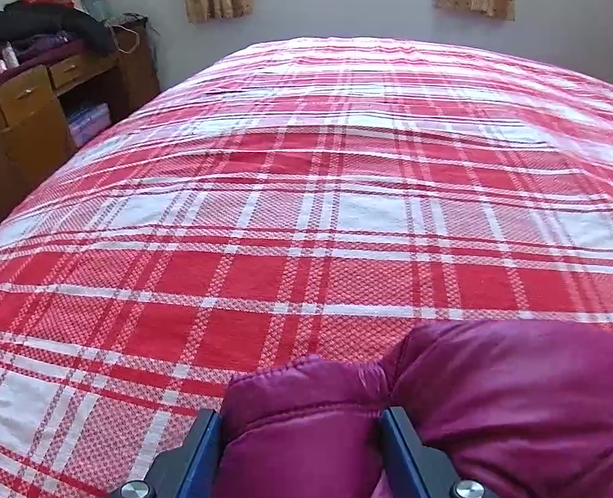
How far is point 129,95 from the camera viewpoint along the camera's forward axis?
1691mm

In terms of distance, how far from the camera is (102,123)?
5.203 feet

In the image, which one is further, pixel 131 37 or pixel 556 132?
pixel 131 37

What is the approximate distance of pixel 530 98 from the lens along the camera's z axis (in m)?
0.494

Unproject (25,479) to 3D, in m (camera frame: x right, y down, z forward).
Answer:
(-0.126, 0.094, 0.109)

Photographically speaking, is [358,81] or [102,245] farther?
[358,81]

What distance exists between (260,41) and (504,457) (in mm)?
2079

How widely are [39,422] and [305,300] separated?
148 millimetres

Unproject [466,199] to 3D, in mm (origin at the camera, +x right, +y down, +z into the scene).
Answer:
(113, -39, 253)

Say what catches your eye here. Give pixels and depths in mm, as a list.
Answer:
- bed (356,217): 238 mm
- wooden cabinet (19,143): 1065 mm
- magenta puffer jacket (508,438): 88 mm

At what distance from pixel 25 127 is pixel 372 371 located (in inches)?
60.24

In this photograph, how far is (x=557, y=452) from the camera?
79 millimetres

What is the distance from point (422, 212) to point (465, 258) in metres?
0.048

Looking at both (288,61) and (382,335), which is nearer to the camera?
(382,335)

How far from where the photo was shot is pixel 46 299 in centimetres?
19.6

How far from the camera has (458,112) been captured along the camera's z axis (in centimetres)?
40.6

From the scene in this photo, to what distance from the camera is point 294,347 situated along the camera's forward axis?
16.7cm

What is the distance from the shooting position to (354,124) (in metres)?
0.367
